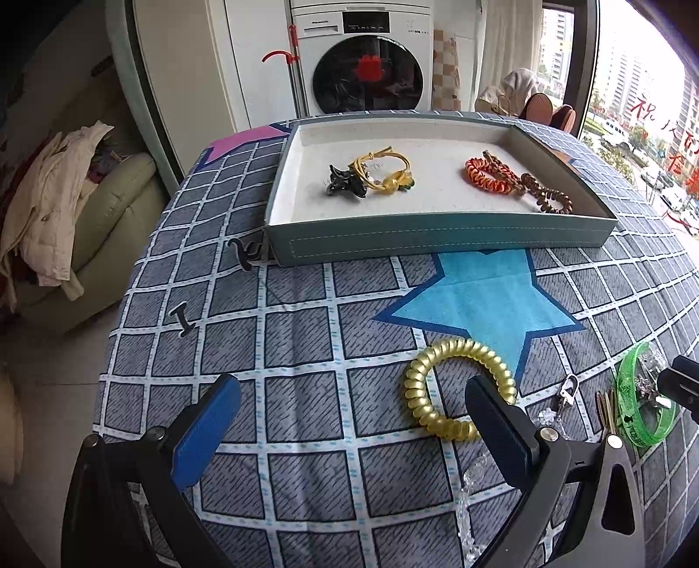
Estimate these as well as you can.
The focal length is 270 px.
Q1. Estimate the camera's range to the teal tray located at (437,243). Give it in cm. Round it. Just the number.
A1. 16

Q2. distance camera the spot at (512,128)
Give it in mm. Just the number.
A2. 264

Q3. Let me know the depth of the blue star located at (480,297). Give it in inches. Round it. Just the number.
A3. 6

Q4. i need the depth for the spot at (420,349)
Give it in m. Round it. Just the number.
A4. 0.13

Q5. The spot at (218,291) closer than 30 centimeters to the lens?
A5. yes

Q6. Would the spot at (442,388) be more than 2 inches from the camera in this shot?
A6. yes

